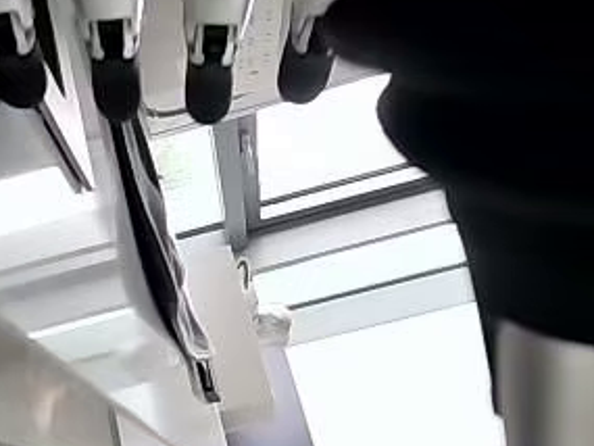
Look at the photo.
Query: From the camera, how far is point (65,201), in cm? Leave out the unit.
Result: 25
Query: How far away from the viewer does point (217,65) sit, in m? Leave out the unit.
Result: 0.17
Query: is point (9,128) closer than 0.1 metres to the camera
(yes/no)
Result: no
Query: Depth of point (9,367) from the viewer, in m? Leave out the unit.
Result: 0.20
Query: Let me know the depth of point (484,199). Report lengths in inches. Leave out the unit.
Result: 3
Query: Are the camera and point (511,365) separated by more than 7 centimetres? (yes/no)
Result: yes
